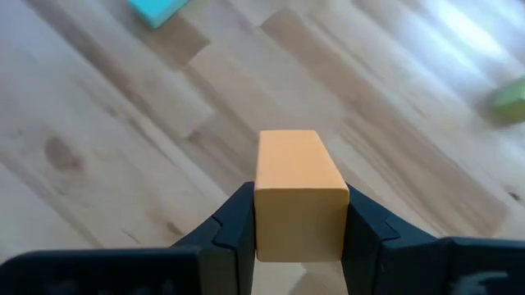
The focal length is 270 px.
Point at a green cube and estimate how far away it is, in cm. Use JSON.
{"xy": [509, 101], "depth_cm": 25.3}
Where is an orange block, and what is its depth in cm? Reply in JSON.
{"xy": [301, 188], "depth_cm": 8.7}
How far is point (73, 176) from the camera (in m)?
0.21
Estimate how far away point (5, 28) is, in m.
0.22
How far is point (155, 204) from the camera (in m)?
0.21
